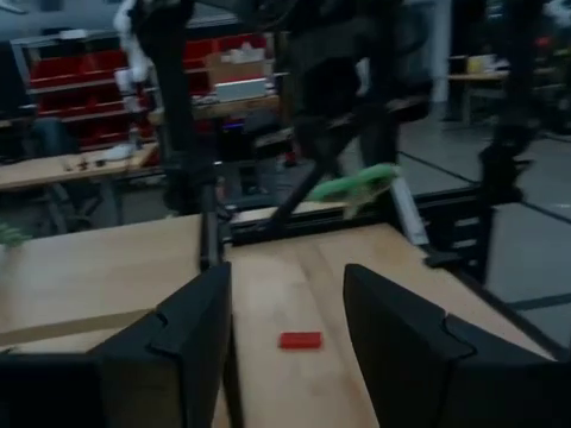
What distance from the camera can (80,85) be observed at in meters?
3.620

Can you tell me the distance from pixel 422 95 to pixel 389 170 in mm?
83

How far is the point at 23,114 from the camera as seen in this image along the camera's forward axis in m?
3.702

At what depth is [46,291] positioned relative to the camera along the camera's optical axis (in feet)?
1.001

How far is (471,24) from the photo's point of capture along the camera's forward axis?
490.1cm

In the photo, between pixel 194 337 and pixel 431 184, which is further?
pixel 431 184

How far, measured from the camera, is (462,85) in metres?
5.176

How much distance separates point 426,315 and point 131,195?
3.799 metres

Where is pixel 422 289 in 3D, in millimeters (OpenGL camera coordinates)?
(183, -101, -526)

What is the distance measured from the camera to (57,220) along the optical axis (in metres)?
3.002

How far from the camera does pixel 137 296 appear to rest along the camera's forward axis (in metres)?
0.286

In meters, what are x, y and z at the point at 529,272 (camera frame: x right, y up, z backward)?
(1.281, -0.311, -2.096)

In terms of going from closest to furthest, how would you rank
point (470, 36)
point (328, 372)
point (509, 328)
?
point (328, 372) < point (509, 328) < point (470, 36)

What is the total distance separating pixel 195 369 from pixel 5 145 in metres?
3.534

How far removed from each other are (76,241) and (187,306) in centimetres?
39.5

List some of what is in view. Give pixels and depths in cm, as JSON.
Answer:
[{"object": "scissors", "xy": [352, 183], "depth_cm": 35.0}, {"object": "red block", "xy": [299, 340], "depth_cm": 44.2}]

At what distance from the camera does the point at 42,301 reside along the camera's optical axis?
29.1 centimetres

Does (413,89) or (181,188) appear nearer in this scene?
(413,89)
